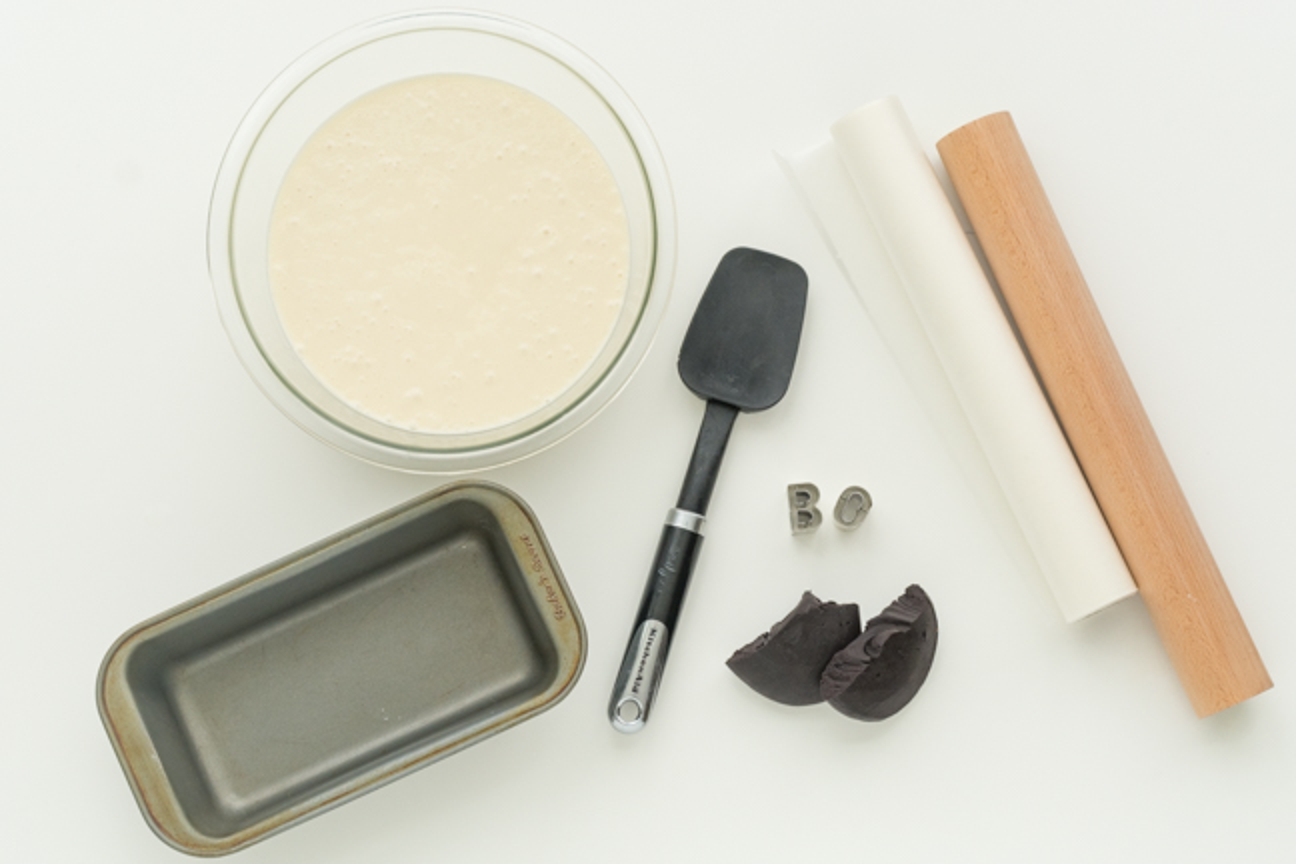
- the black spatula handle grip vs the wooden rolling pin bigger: The wooden rolling pin
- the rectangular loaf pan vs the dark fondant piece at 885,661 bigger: The rectangular loaf pan
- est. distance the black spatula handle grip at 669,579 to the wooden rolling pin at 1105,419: 0.244 m
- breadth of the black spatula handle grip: 0.020 m
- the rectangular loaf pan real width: 0.130 m
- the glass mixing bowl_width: 0.241 m
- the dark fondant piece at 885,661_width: 0.042 m
